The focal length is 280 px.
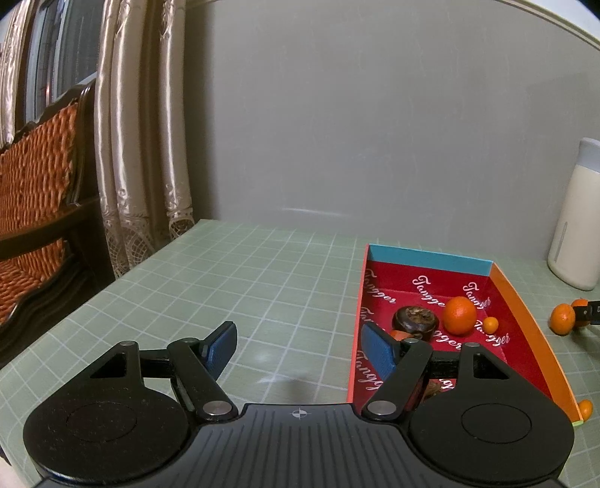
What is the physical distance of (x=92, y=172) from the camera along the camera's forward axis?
516 millimetres

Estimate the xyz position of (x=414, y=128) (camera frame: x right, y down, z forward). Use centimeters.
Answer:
(20.5, -23.4, 43.1)

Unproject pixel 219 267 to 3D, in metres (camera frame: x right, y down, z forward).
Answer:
(-0.110, 0.012, 0.376)

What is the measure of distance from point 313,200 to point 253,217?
142mm

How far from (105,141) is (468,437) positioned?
642 mm

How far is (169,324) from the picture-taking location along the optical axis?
0.262 metres

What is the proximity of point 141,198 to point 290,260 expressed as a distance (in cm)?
34.5

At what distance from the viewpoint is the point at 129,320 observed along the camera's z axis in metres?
0.259

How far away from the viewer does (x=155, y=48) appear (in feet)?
1.326

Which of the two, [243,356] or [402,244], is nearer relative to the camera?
[243,356]

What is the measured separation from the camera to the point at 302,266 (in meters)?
0.387

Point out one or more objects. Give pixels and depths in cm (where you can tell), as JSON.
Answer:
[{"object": "dark brown fruit", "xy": [414, 322], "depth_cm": 23.5}, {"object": "red open box", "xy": [525, 311], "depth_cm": 19.5}, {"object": "mandarin", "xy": [459, 315], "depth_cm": 23.6}, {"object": "tiny orange fruit", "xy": [489, 324], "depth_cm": 24.2}, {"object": "wooden chair", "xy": [38, 225]}, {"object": "small orange fruit", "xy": [585, 409]}]

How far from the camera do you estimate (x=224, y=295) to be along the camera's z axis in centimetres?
31.6

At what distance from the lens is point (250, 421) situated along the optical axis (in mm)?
56

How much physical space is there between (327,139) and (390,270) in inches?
11.64

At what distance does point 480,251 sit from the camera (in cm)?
47.4

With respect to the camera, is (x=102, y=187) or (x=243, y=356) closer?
(x=243, y=356)

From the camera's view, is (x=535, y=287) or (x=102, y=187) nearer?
(x=535, y=287)
